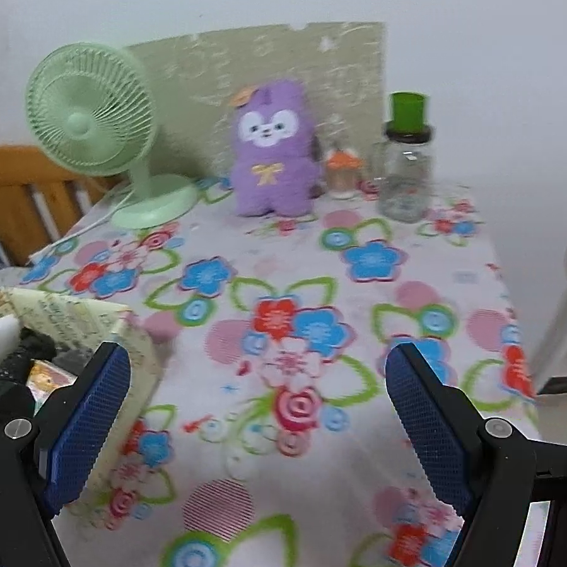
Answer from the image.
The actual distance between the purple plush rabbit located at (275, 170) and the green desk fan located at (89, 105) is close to 0.29 m.
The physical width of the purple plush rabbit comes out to 0.12 m.
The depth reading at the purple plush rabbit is 0.58 m.
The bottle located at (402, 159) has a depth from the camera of 0.51 m.
